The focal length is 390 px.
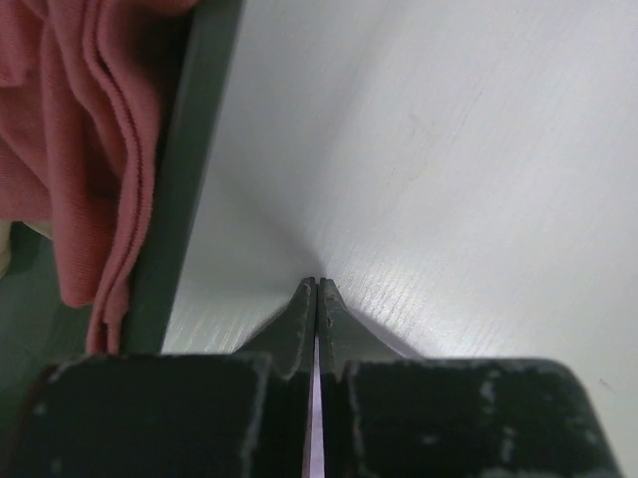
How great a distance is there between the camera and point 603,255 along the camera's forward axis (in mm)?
159

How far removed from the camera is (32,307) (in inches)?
5.58

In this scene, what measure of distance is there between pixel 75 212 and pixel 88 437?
0.225 feet

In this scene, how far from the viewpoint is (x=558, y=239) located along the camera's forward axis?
0.511ft

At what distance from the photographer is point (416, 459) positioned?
30mm

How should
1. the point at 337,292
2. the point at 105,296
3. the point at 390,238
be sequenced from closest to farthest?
1. the point at 105,296
2. the point at 337,292
3. the point at 390,238

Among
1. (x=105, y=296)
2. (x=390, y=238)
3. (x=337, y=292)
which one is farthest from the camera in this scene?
(x=390, y=238)

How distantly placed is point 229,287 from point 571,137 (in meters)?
0.142

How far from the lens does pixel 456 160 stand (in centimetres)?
14.5

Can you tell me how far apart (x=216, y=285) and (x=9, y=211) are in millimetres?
69

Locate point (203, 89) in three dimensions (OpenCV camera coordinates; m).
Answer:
(-0.024, -0.030, 0.077)

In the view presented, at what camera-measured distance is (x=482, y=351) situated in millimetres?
165

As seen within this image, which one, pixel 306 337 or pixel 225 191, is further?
pixel 225 191

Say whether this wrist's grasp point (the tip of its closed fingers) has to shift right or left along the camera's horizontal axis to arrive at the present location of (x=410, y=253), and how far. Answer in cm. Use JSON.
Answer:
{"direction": "right", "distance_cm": 3.6}

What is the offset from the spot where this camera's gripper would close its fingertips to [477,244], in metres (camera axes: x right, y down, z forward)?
(0.063, -0.017, 0.004)

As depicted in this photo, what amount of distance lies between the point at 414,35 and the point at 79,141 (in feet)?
0.360

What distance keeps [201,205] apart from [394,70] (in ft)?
0.275

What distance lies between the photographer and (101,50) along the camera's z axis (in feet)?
0.217

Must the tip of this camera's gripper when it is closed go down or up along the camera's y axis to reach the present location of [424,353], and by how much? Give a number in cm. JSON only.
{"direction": "down", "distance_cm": 2.9}

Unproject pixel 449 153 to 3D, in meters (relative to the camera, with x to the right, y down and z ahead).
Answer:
(0.047, -0.033, 0.144)

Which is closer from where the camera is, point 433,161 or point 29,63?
point 29,63

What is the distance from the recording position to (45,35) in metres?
0.072

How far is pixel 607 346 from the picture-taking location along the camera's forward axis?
169 millimetres

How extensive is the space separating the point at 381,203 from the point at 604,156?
8.9 cm

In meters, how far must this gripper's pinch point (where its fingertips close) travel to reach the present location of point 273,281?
0.017

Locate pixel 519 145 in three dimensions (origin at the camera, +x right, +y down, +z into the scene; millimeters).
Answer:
(75, -36, 146)
